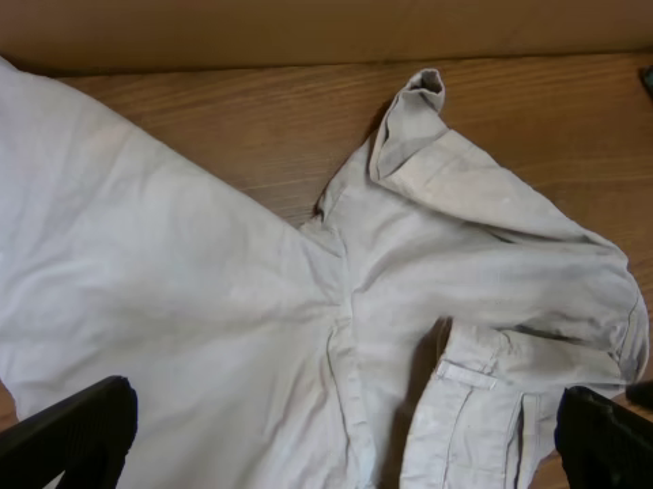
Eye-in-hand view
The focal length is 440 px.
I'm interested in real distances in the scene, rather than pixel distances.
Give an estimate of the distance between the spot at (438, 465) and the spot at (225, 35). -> 40.2cm
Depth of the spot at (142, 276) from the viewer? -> 35.5cm
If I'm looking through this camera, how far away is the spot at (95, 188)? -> 35.4cm
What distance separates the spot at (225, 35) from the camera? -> 37.4cm
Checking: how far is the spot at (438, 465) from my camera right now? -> 36.2cm
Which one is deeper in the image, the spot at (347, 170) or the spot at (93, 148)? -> the spot at (347, 170)
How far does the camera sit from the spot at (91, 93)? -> 39.9cm
